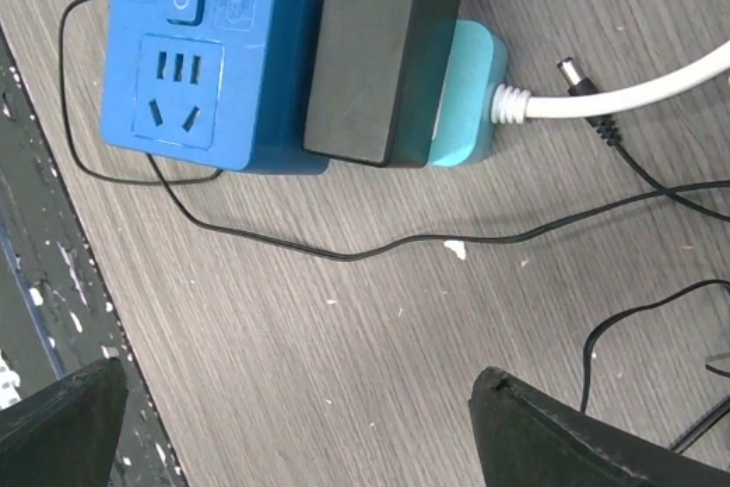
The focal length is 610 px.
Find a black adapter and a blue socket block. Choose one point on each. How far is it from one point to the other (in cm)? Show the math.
Black adapter: pixel (390, 0), depth ≈ 16.7 cm
Blue socket block: pixel (213, 21), depth ≈ 17.3 cm
Gap across the image ≈ 5.0 cm
Depth gap = 17.3 - 16.7 = 0.6 cm
Straight-line distance = sqrt(gap across the image^2 + depth gap^2) = sqrt(5.0^2 + 0.6^2) = 5.0 cm
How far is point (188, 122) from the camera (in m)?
0.184
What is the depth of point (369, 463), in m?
0.290
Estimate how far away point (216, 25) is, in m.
0.173
